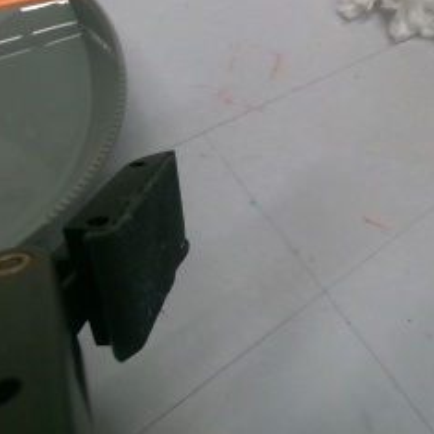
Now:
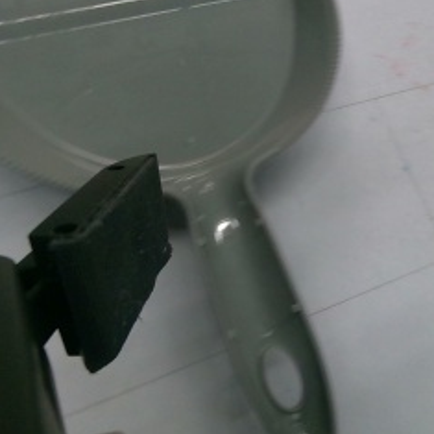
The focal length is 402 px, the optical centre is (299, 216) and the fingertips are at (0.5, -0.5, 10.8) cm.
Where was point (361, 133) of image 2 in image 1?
[191, 175]
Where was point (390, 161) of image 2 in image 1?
[232, 198]
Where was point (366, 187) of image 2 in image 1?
[208, 235]
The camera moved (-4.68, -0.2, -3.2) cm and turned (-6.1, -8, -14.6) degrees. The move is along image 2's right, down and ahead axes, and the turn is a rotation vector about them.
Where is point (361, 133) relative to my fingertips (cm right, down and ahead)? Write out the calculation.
In image 1: (191, 175)
Lens distortion: small
Corrected for the turn = (191, 175) rotated by (6.1, 8, 14.6) degrees = (266, 114)
Parallax in x = 266 − 361 = -95 px
Pixels from centre = 266 − 299 = -33 px
Depth = (focal length × move right − pixels from centre × move ahead) ÷ parallax = (402 × (-4.68) − (-33) × (-3.2)) ÷ (-95) = (-1881.36 − 105.6) ÷ (-95) = -1986.96 ÷ (-95) = 20.9 cm
Right of the camera = (x − centre x) × depth ÷ focal length = (361 − 299) × 20.9 ÷ 402 = 3.2 cm
Down from the camera = (y − centre y) × depth ÷ focal length = (133 − 216) × 20.9 ÷ 402 = -4.3 cm
From the fingertips = (right, down, depth) − fingertips = (3.2, -4.3, 20.9) − (0.5, -0.5, 10.8) = (2.7, -3.8, 10.1) cm
Between the fingers? no
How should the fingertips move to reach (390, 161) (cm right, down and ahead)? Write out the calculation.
In image 1: (232, 198)
Lens distortion: small
Corrected for the turn = (232, 198) rotated by (6.1, 8, 14.6) degrees = (300, 146)
Parallax in x = 300 − 390 = -90 px
Pixels from centre = 300 − 299 = 1 px
Depth = (focal length × move right − pixels from centre × move ahead) ÷ parallax = (402 × (-4.68) − 1 × (-3.2)) ÷ (-90) = (-1881.36 − (-3.2)) ÷ (-90) = -1878.16 ÷ (-90) = 20.9 cm
Right of the camera = (x − centre x) × depth ÷ focal length = (390 − 299) × 20.9 ÷ 402 = 4.7 cm
Down from the camera = (y − centre y) × depth ÷ focal length = (161 − 216) × 20.9 ÷ 402 = -2.9 cm
From the fingertips = (right, down, depth) − fingertips = (4.7, -2.9, 20.9) − (0.5, -0.5, 10.8) = (4.2, -2.4, 10.1) cm
Between the fingers? no
